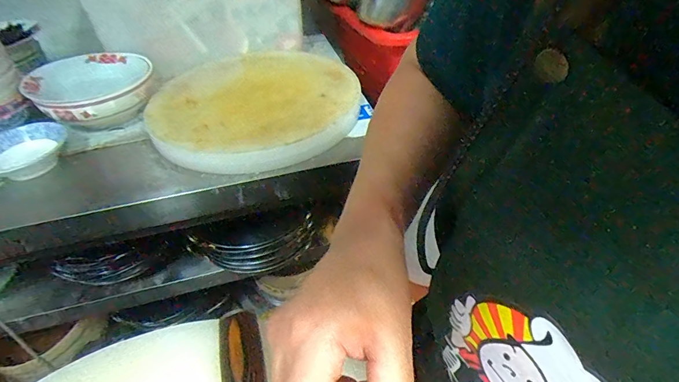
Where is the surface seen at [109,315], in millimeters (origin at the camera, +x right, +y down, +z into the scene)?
(-500, 269, 857)

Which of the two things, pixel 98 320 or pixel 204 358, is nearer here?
pixel 204 358

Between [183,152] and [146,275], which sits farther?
[146,275]

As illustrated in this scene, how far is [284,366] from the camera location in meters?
0.181

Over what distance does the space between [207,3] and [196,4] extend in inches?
1.63

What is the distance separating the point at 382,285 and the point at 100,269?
28.27 inches

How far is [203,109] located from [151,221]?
0.225 m

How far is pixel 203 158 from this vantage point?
1.968ft

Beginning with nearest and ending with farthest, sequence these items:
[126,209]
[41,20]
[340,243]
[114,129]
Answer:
[340,243]
[126,209]
[114,129]
[41,20]

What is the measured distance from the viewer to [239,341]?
0.296 m

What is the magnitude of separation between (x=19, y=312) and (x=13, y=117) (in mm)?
394

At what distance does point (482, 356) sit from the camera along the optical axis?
0.208 metres

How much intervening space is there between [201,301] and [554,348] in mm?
919

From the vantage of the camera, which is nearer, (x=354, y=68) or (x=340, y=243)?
(x=340, y=243)

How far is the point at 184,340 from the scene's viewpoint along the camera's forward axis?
338mm

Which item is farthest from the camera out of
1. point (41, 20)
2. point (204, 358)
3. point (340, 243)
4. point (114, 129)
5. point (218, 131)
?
point (41, 20)

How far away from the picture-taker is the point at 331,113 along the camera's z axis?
0.676 m

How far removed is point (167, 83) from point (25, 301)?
507mm

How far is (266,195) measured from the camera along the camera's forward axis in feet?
2.129

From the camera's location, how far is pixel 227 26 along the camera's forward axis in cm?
92.7

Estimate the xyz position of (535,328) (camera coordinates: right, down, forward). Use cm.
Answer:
(8.5, 5.9, 17.1)

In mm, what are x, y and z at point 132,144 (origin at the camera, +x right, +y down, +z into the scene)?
(-362, -81, 688)

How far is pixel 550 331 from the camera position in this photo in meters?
0.165
